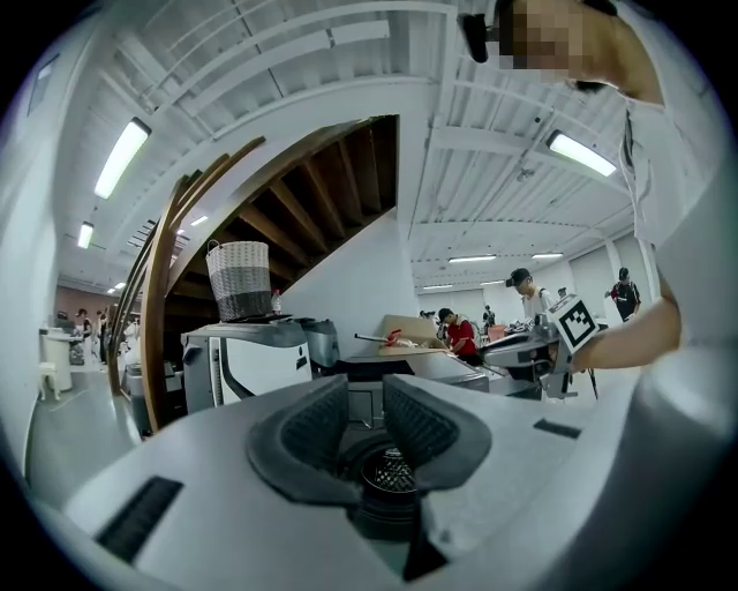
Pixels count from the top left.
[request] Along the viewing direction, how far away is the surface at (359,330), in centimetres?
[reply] 204.9
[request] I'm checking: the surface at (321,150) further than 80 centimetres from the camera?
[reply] Yes
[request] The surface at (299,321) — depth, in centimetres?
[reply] 147.2
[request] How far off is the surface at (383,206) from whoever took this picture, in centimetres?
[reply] 212.3
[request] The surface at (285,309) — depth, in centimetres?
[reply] 209.4
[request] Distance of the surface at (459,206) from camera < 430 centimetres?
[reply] Yes
